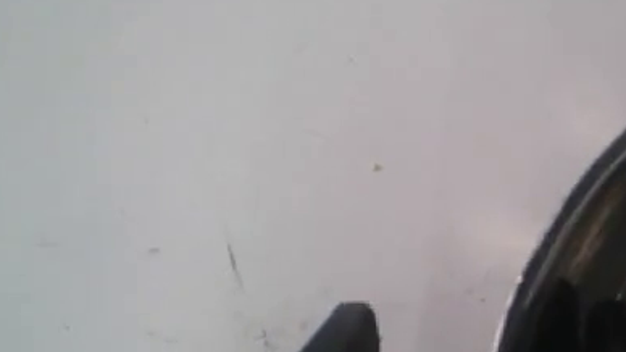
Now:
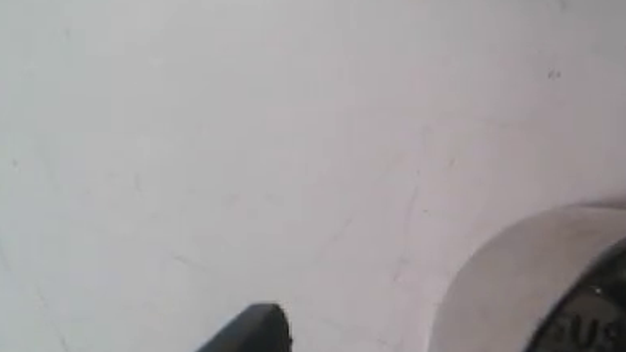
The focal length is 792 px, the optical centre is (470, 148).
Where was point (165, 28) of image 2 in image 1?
out of view
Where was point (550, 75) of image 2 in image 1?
out of view
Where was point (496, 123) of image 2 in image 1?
out of view
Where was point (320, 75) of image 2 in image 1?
out of view
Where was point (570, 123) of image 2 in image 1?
out of view
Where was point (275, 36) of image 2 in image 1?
out of view
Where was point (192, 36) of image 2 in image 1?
out of view
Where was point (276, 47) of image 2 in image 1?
out of view
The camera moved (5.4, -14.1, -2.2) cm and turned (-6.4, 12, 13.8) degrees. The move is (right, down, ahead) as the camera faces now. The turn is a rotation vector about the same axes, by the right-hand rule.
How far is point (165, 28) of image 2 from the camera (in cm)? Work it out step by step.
In image 1: out of view, so can't triangulate
Estimated depth ~ 19.3 cm
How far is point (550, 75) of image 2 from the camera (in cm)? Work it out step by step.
In image 1: out of view, so can't triangulate
Estimated depth ~ 21.4 cm
